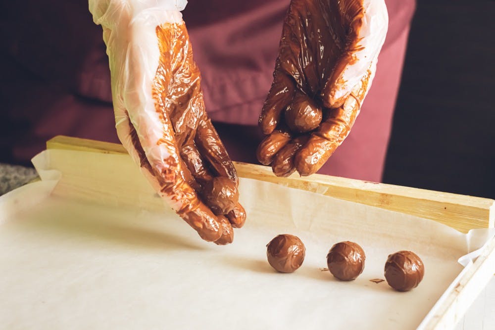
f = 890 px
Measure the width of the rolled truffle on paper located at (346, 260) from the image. 2.6 centimeters
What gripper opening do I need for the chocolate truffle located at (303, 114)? 2.7 centimeters
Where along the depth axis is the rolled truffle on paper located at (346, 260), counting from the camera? 57.7 centimeters
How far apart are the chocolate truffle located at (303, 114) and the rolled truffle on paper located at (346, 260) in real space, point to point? 11.3 centimeters
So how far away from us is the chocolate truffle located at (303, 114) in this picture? 62.7 centimeters
